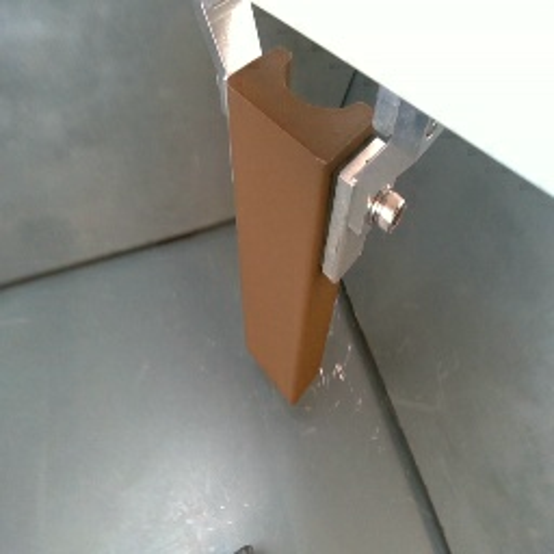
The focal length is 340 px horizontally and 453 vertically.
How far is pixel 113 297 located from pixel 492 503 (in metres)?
0.299

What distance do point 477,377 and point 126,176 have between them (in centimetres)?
29.5

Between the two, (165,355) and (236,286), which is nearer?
(165,355)

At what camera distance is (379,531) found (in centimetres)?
22.4

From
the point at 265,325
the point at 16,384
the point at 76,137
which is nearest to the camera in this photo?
the point at 265,325

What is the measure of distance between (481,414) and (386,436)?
0.066 meters

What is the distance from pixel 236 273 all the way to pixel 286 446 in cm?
12.2

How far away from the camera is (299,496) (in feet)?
0.762

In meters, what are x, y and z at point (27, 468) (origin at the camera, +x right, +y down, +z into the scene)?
(-0.171, 0.100, 0.236)

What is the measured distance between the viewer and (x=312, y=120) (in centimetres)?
11.6

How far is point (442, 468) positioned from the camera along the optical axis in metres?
0.221

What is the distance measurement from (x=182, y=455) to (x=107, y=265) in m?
0.152

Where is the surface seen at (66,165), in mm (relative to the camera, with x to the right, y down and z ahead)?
(-173, -72, 284)

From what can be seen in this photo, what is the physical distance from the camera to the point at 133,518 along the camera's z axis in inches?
8.83

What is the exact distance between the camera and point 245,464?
24.0 cm

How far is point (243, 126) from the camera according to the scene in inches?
5.07

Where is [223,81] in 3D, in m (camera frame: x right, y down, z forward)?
(-0.018, -0.058, 0.131)

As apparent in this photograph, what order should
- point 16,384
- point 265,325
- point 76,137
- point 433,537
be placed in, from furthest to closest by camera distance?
point 76,137 → point 16,384 → point 433,537 → point 265,325

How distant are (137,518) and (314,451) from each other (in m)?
0.126

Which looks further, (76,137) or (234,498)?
(76,137)

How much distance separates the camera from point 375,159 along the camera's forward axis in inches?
4.13

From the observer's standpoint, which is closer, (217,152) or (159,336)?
(159,336)

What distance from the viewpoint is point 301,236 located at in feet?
0.430
